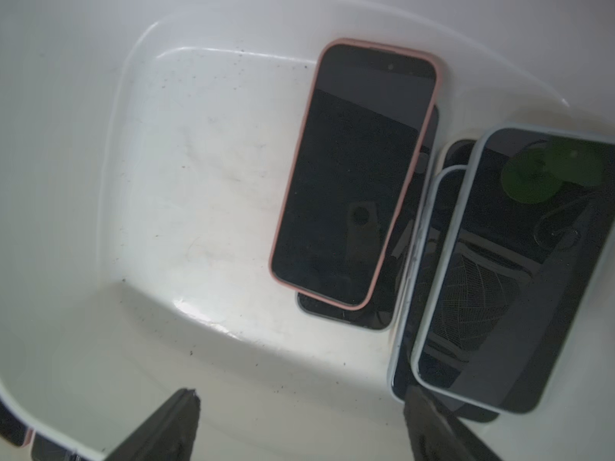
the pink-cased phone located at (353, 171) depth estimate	15 centimeters
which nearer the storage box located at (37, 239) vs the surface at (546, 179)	The surface at (546, 179)
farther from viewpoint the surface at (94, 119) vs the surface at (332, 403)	The surface at (332, 403)
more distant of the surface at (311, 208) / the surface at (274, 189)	The surface at (274, 189)
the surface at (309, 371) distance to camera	20 centimeters
